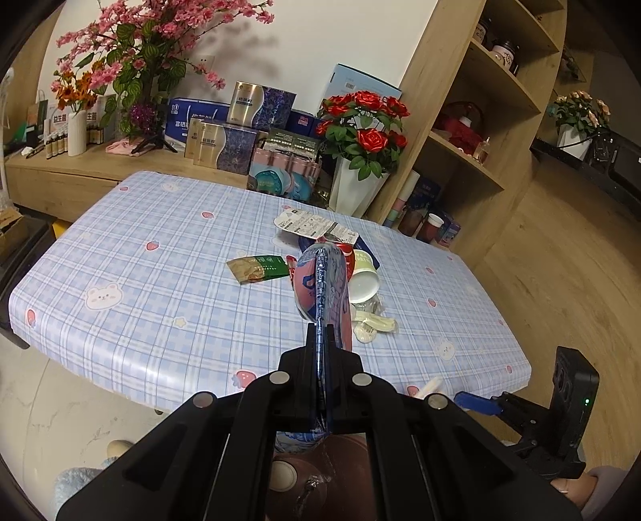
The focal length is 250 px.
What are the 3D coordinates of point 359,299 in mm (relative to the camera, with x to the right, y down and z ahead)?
(73, 58, 428)

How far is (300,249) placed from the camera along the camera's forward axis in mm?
523

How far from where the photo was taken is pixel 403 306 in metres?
0.499

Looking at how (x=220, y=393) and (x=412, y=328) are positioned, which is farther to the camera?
(x=412, y=328)

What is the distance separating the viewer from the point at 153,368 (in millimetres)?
228

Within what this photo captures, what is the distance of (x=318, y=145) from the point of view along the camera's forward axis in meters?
0.782

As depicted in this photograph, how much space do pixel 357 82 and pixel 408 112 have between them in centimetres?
28.3

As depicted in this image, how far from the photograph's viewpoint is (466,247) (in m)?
0.884

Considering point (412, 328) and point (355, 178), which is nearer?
point (412, 328)

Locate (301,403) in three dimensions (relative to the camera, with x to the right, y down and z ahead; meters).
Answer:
(-0.006, 0.043, 0.068)

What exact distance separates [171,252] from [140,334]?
17.6 centimetres

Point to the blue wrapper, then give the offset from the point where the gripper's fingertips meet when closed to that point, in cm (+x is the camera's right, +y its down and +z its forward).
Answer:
[322,284], offset (0.2, -2.5, -0.5)

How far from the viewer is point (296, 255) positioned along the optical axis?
0.503m

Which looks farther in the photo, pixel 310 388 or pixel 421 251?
pixel 421 251

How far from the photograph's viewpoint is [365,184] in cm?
71.2

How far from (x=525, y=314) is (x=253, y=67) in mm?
1387

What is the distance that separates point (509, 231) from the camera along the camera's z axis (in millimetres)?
776

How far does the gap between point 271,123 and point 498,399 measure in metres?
0.921
